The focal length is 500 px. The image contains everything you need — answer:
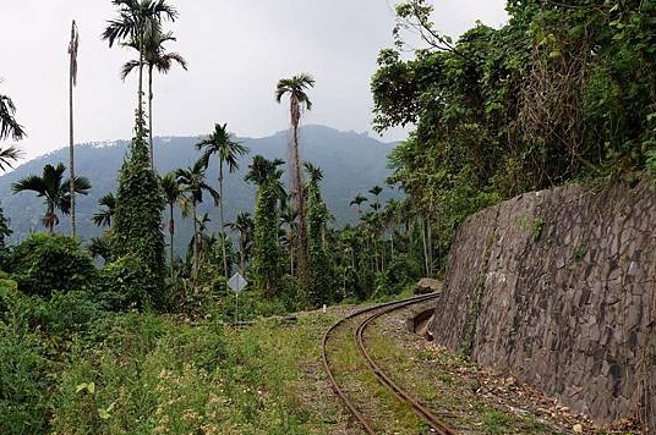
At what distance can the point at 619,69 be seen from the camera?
8.43 meters

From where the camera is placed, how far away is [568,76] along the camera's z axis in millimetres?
9354

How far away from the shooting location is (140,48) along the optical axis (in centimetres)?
2575

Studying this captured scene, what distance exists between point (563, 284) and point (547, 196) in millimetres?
2235

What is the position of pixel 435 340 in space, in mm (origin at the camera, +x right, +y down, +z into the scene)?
(3363, 3866, 15818)

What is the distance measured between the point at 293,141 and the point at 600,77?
24138mm

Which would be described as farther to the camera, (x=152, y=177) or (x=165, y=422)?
(x=152, y=177)

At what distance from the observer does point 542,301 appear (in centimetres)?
981

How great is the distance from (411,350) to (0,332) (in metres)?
10.6

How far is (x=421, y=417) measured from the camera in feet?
24.7

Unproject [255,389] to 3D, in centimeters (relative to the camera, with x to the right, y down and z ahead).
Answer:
(-131, 309, 898)

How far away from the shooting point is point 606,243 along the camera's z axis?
824 cm

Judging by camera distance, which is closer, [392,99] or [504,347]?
[504,347]

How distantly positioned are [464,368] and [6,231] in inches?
497

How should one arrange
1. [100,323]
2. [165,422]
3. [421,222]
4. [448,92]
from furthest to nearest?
1. [421,222]
2. [448,92]
3. [100,323]
4. [165,422]

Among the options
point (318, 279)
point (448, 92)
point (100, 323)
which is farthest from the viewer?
point (318, 279)

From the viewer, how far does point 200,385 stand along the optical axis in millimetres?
6763

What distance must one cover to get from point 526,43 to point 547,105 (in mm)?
2607

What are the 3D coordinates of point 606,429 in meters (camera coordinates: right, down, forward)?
(3.77, 2.88, 6.83)

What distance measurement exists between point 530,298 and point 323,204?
30100mm

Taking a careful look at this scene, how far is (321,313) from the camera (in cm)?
2315

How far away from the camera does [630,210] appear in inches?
309

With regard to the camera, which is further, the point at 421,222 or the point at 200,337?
the point at 421,222
